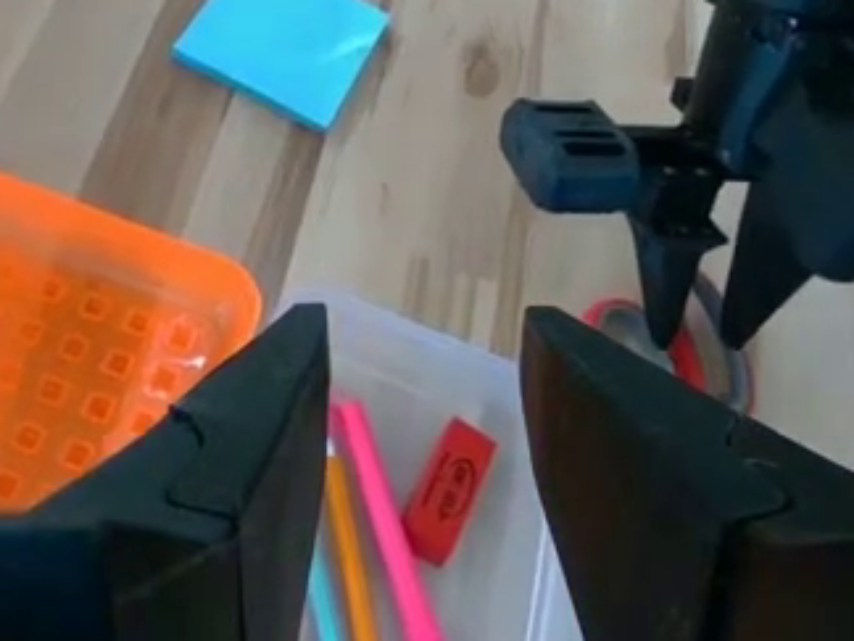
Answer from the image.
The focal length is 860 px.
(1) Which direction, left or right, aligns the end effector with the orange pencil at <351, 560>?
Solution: left
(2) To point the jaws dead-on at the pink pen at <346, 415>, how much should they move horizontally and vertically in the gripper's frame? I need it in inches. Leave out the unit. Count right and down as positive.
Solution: (-0.6, +4.9)
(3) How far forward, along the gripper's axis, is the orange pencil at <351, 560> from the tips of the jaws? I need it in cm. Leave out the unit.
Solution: 13.9
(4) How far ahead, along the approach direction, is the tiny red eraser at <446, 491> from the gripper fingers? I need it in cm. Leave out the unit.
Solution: 15.8
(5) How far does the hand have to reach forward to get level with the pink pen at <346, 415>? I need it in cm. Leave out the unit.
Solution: 17.0
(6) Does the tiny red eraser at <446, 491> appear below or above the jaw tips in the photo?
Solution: below
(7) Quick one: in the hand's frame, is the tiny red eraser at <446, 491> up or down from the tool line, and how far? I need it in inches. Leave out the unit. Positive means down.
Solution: +5.9
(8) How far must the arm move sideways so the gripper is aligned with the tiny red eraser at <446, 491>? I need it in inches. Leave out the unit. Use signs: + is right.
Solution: +0.8
